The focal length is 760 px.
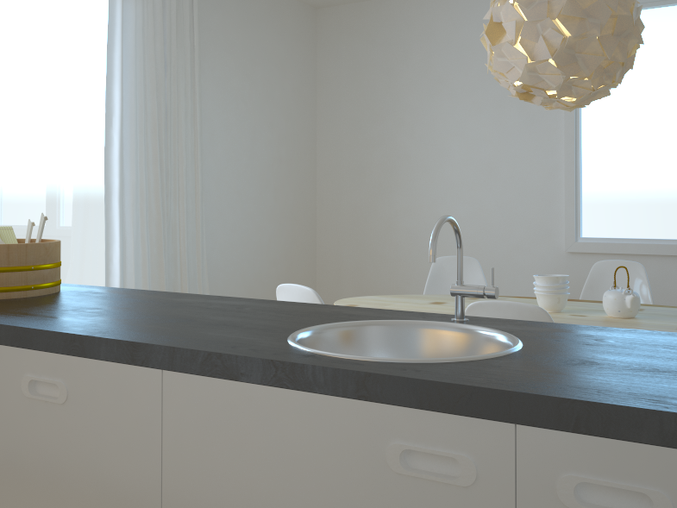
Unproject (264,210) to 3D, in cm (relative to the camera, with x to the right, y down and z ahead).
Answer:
(-51, -30, 525)

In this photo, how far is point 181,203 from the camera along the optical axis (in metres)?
4.41

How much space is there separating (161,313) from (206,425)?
474 mm

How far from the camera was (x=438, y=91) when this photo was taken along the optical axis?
5.26 m

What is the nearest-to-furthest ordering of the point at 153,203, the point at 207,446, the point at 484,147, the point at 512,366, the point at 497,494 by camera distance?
the point at 497,494 < the point at 512,366 < the point at 207,446 < the point at 153,203 < the point at 484,147

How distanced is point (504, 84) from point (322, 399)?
2.37m

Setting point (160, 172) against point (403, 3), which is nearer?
point (160, 172)

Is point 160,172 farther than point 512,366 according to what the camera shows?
Yes

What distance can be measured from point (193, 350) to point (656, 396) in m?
0.69

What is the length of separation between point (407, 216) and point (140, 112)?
83.9 inches

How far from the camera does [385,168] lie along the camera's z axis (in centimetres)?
551

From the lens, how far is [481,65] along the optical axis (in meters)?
5.10

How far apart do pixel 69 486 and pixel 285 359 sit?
0.54 metres

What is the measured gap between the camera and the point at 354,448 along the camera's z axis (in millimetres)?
1104

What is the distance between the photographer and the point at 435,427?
3.40ft

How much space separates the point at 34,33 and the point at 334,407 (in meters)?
3.26

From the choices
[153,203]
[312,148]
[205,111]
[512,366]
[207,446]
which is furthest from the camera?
[312,148]

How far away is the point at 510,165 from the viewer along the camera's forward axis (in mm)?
5034

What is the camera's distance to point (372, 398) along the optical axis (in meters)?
1.08

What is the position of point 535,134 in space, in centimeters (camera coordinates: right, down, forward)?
(128, -78, 494)

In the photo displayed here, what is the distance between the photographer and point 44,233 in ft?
12.5

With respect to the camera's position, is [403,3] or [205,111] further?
[403,3]

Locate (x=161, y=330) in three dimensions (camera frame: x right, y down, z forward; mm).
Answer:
(-330, 142, 1433)
